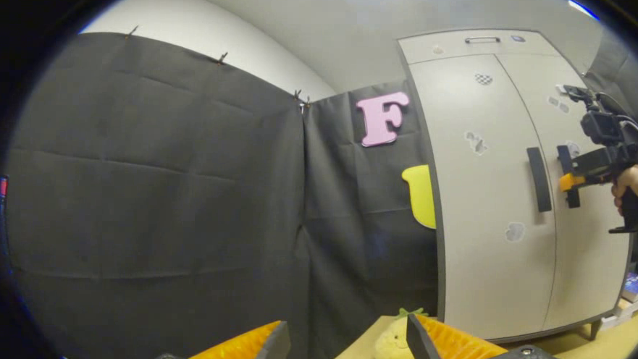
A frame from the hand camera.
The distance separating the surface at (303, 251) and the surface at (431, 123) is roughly 952 mm.
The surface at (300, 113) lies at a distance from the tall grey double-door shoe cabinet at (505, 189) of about 1339 mm.
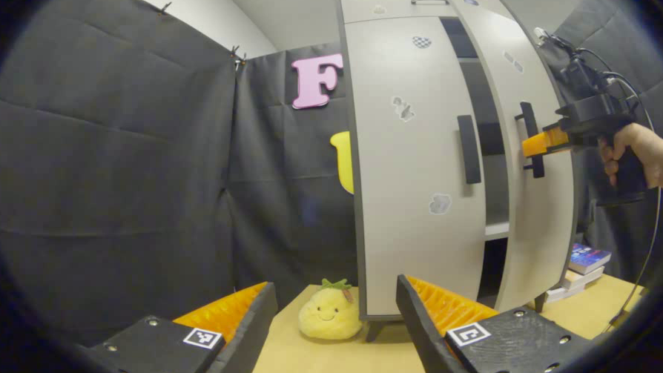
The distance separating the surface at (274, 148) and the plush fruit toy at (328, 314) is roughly 889 mm.
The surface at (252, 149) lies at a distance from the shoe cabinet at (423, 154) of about 919 mm.
